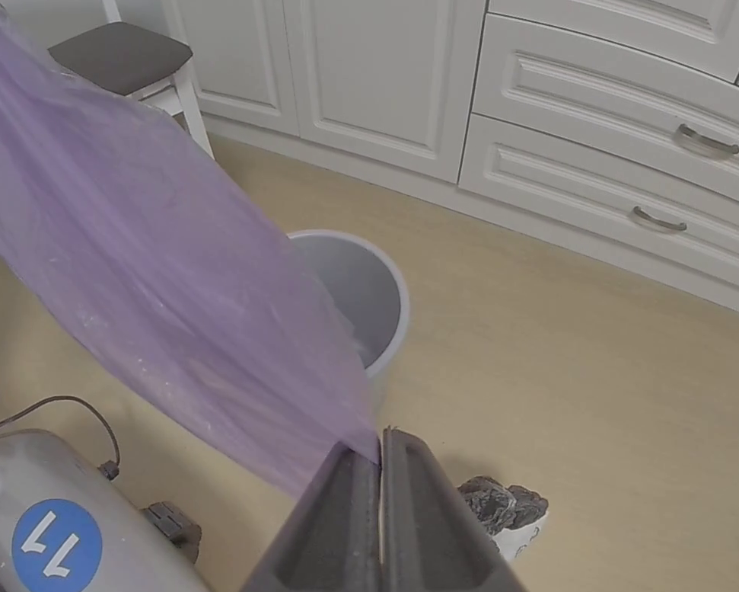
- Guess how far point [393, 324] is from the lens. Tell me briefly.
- 49.1 cm or so.
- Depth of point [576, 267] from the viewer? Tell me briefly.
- About 77.5 cm from the camera.
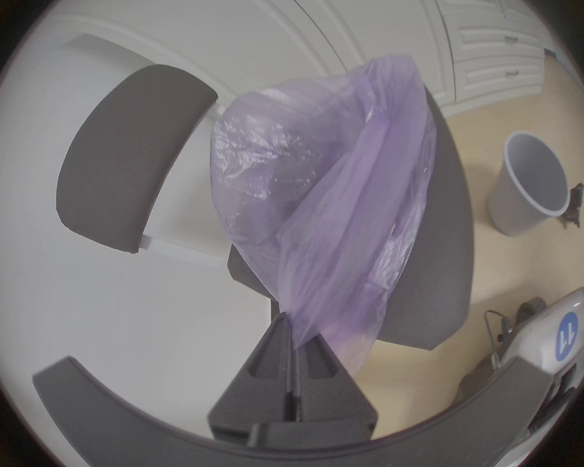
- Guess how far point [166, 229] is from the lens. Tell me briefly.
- 49.7 cm or so.
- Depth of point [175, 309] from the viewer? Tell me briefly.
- About 43.4 cm from the camera.
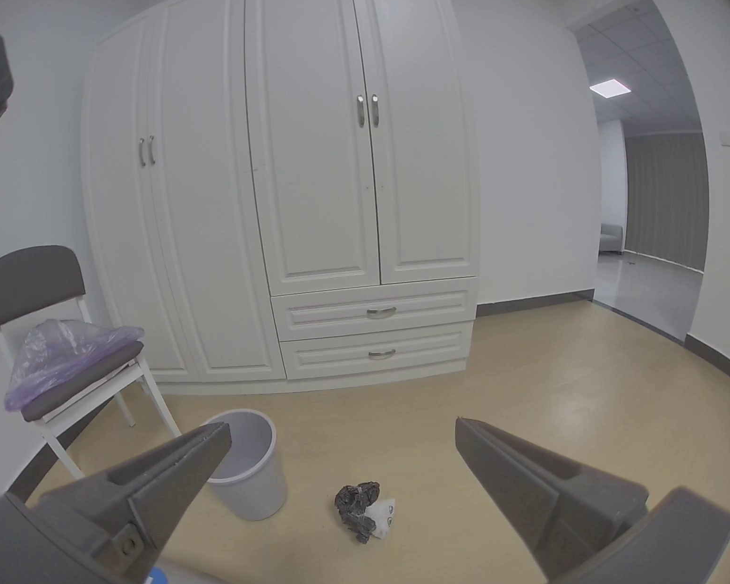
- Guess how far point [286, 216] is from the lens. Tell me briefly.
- 77.0 cm or so.
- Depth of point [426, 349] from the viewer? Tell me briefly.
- About 99.4 cm from the camera.
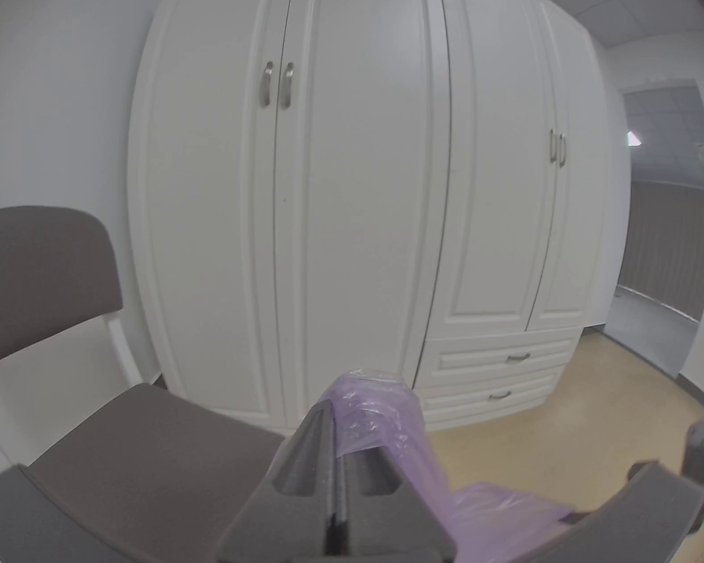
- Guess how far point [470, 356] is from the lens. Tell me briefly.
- 66.6 cm or so.
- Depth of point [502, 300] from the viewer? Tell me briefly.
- About 63.0 cm from the camera.
